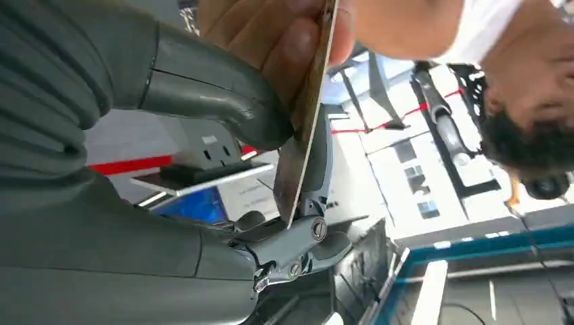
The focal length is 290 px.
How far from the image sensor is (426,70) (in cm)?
173.8

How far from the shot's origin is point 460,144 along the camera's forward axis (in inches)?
64.15

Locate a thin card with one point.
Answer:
(298, 152)

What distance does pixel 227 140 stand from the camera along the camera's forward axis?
1272mm
